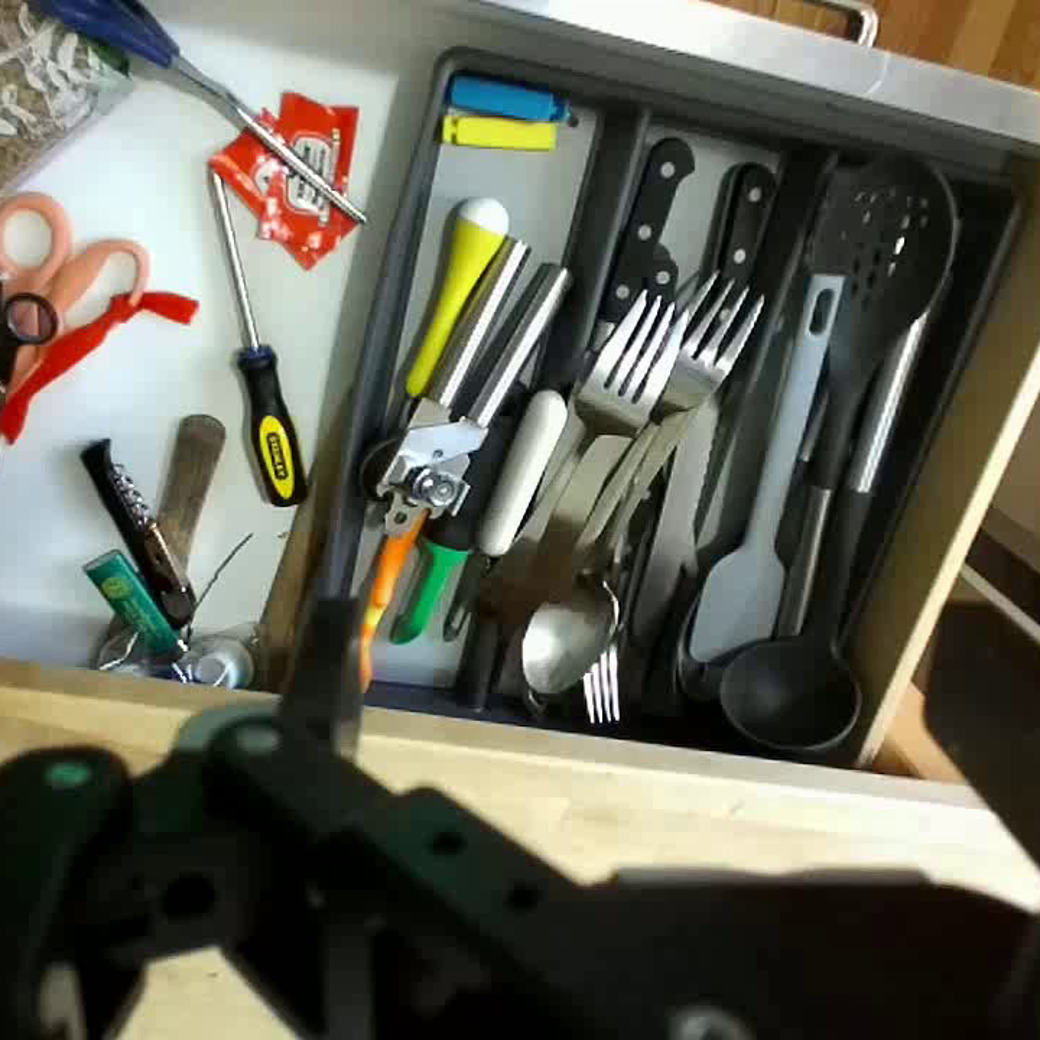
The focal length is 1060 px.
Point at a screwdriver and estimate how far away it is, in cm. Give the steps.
Location: (269, 421)
Edge pixels: (211, 171), (289, 505)
Size in pixels = √((289 - 211)² + (505 - 171)²) = 343 px
True size ≈ 19.0 cm
Depth = focal length × true size / size in pixels = 1060 × 19.0 / 343 = 58.7 cm
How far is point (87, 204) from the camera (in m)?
0.57
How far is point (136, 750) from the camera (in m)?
0.48
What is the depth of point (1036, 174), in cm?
55.1
